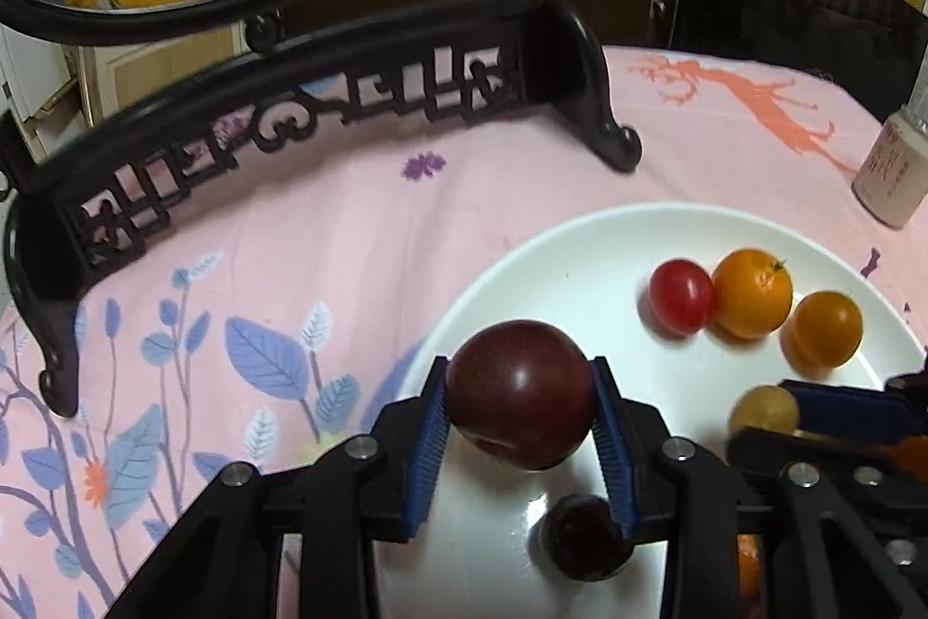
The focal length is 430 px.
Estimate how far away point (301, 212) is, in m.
0.22
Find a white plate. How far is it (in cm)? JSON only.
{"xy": [461, 578], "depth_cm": 10.4}
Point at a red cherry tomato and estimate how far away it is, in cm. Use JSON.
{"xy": [683, 297], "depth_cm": 16.6}
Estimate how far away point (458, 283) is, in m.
0.20
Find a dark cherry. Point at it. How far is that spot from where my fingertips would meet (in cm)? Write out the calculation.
Where the fingertips would meet: at (517, 369), depth ~ 13.1 cm
Dark cherry: at (519, 392), depth ~ 9.4 cm
Forward = object depth - fingertip depth = 9.4 - 13.1 = -3.7 cm
Right of the fingertips ~ 0.1 cm
Down from the fingertips ~ -0.4 cm
Distance = sqrt(forward**2 + right**2 + down**2) = sqrt((-3.7)**2 + 0.1**2 + (-0.4)**2) = 3.7 cm
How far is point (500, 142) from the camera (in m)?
0.27
